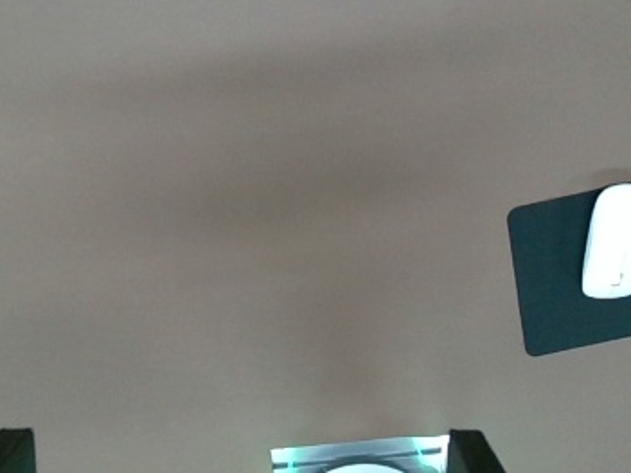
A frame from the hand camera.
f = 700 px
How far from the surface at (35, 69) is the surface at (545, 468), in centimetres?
62.9 centimetres
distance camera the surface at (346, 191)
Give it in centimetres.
59.7 centimetres
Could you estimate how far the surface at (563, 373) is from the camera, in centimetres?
69.4 centimetres
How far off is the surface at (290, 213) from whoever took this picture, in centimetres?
60.3 centimetres
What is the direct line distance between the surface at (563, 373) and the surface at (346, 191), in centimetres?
29.0 centimetres
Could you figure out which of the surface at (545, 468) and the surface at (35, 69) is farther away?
the surface at (545, 468)
